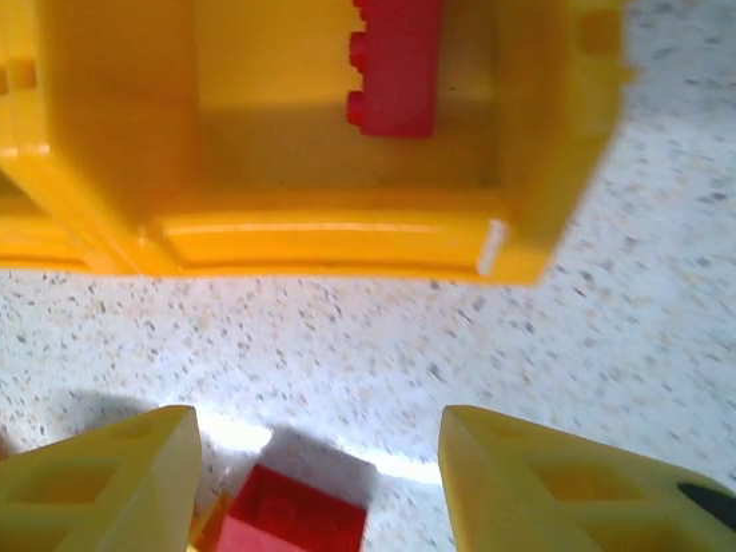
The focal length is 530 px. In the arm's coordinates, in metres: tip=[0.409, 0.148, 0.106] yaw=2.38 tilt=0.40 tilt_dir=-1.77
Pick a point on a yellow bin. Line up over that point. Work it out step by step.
Yellow bin: at (322, 245)
Going straight down, the gripper lands at: (375, 302)
Gap right in the picture ≈ -0.010 m
Gap up in the picture ≈ 0.025 m
Picture right, in the arm's axes = (cos(yaw), sin(yaw)) = (cos(2.38), sin(2.38)) = (-0.724, 0.690)
Picture up, in the arm's axes = (-sin(yaw), cos(yaw)) = (-0.690, -0.724)
Move = gap right × picture right + gap up × picture up = -0.010 × (-0.724, 0.690) + 0.025 × (-0.690, -0.724) = (-0.010, -0.025) m
Goal = tip + move = (0.409, 0.148) + (-0.010, -0.025) = (0.399, 0.123) m
Length of the move = √((-0.010)² + (-0.025)²) = 0.027 m
Lined up before moving (within 0.02 m)? 0.027 ≥ 0.02, so no
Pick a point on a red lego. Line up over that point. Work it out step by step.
Red lego: at (397, 32)
Going straight down, the gripper lands at: (375, 302)
Gap right in the picture ≈ 0.009 m
Gap up in the picture ≈ 0.082 m
Picture right, in the arm's axes = (cos(yaw), sin(yaw)) = (cos(2.38), sin(2.38)) = (-0.724, 0.690)
Picture up, in the arm's axes = (-sin(yaw), cos(yaw)) = (-0.690, -0.724)
Move = gap right × picture right + gap up × picture up = 0.009 × (-0.724, 0.690) + 0.082 × (-0.690, -0.724) = (-0.063, -0.053) m
Goal = tip + move = (0.409, 0.148) + (-0.063, -0.053) = (0.346, 0.095) m
Length of the move = √((-0.063)² + (-0.053)²) = 0.082 m
Lined up before moving (within 0.02 m)? 0.082 ≥ 0.02, so no
